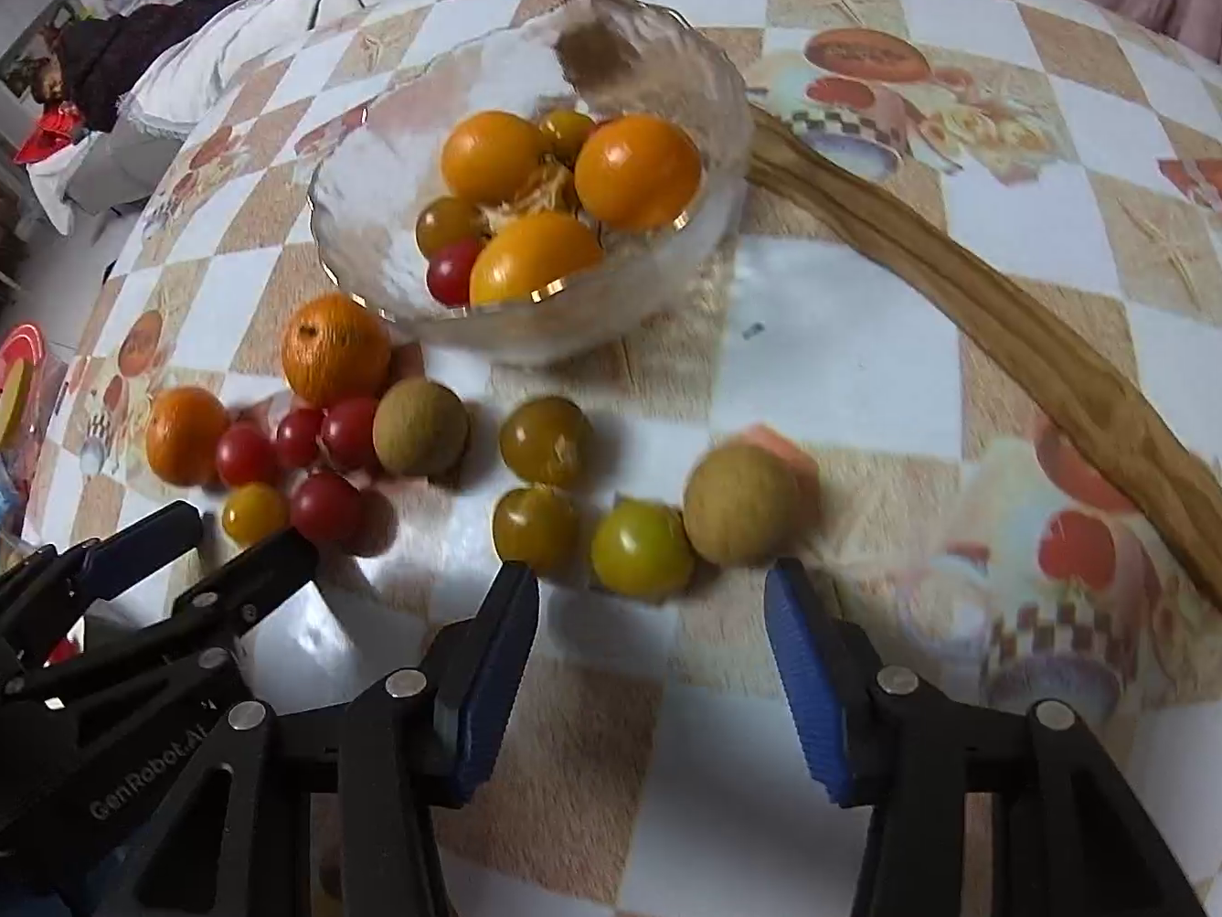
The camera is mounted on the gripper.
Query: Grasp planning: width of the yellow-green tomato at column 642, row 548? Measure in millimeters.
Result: 24 millimeters
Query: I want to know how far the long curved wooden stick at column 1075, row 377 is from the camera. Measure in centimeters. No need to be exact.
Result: 12 centimeters
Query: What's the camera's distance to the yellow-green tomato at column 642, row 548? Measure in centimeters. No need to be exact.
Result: 12 centimeters
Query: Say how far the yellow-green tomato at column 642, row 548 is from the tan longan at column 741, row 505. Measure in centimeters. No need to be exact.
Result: 2 centimeters
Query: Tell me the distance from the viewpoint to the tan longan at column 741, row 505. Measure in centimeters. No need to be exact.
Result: 11 centimeters
